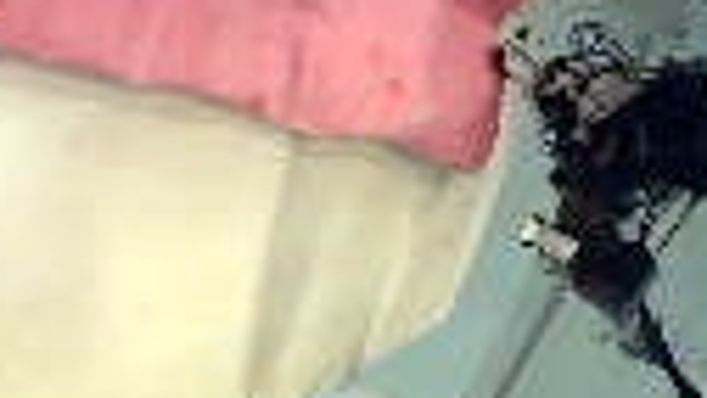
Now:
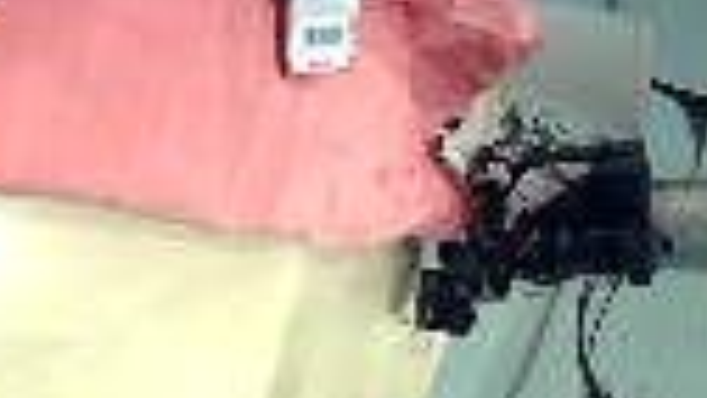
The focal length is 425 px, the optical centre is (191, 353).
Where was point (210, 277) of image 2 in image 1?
[152, 107]
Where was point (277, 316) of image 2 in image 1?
[258, 175]
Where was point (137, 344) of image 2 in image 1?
[53, 190]
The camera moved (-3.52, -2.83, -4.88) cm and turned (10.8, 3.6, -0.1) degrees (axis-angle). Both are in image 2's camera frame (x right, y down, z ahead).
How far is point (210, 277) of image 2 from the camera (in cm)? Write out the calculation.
In image 1: (152, 107)
Lens distortion: too large to triangulate
Estimated depth ≈ 21.8 cm
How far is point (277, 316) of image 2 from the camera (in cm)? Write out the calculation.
In image 1: (258, 175)
Lens distortion: too large to triangulate
Estimated depth ≈ 27.8 cm
